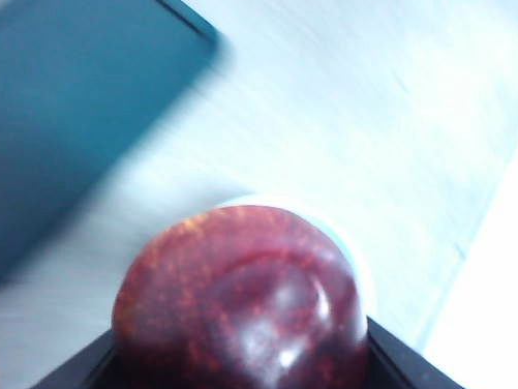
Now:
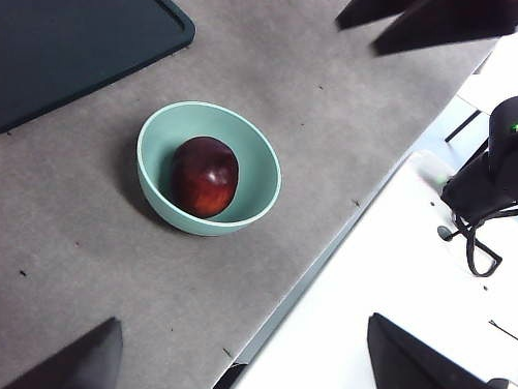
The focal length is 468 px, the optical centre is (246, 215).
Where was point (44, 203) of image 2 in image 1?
hidden
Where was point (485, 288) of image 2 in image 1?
out of view
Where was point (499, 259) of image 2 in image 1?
out of view
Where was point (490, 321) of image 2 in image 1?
out of view
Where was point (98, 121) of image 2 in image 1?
[116, 226]
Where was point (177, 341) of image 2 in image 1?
out of view
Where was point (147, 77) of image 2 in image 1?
[167, 135]
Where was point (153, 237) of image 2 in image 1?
hidden
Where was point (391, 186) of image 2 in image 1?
[501, 215]
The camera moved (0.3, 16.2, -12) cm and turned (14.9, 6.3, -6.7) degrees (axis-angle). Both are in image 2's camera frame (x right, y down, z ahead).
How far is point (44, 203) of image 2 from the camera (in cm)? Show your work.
Same point in image 1: hidden, so can't triangulate
Depth ≈ 36.5 cm
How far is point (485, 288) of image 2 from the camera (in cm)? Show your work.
Same point in image 1: out of view, so can't triangulate
Depth ≈ 50.5 cm
